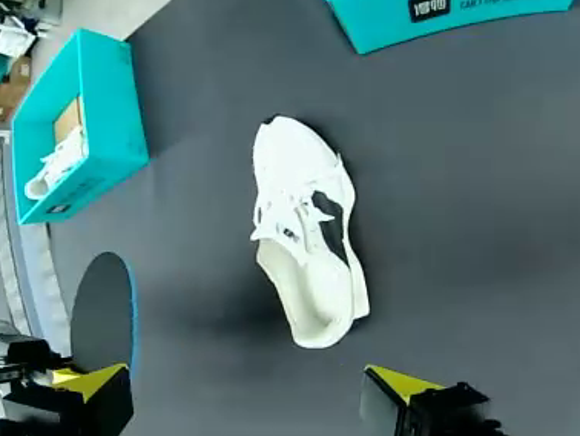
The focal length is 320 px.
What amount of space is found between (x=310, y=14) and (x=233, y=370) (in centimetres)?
58.7

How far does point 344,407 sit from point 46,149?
90.8 cm

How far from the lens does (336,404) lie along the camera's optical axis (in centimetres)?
42.8

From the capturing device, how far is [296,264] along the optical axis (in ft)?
1.24

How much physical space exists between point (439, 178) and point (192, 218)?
0.38 m

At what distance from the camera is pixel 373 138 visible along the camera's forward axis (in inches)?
15.71

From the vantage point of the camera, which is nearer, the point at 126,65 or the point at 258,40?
the point at 258,40

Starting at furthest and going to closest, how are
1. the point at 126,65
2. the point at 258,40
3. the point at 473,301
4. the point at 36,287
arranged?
the point at 36,287 > the point at 126,65 > the point at 258,40 > the point at 473,301

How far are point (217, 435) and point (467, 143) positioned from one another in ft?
2.15

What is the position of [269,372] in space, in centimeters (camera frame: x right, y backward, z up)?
(-2.9, -47.1, -24.4)

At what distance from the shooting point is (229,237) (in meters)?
0.49

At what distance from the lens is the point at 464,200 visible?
14.11 inches

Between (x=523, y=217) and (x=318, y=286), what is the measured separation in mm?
279

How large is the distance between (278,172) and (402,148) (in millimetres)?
160

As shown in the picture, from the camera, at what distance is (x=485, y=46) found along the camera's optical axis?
0.33 m

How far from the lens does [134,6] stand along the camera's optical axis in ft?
5.44

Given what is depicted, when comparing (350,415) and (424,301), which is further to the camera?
(350,415)

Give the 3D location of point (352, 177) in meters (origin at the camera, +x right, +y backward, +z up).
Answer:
(0.081, -0.413, 0.053)

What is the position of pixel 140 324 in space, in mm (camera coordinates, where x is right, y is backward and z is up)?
(-305, -584, -216)

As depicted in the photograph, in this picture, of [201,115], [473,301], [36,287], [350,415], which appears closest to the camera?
[473,301]

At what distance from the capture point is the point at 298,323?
0.35 meters

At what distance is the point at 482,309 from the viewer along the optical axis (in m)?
0.35

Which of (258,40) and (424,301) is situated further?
(258,40)
